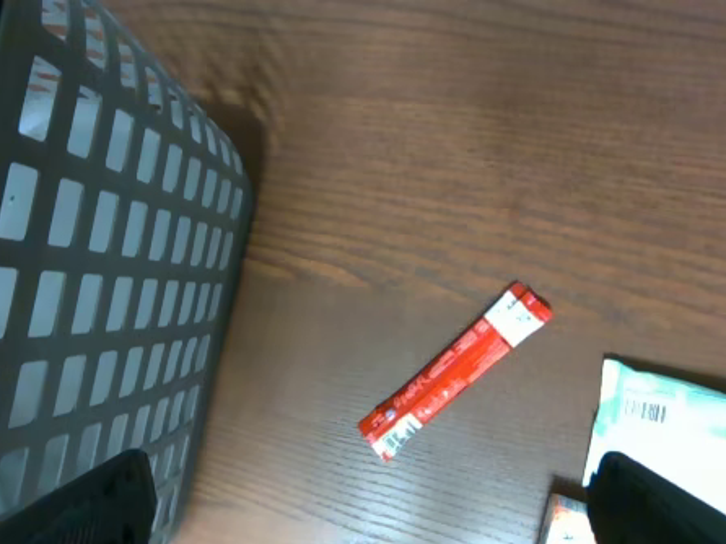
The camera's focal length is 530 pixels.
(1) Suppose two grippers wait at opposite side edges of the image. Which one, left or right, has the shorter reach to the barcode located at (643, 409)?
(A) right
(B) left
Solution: A
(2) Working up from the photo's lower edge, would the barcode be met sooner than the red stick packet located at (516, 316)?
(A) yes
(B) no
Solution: A
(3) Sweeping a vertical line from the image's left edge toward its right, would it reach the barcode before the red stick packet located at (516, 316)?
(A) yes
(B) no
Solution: B
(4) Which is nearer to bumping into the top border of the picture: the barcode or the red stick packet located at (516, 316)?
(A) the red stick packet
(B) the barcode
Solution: A
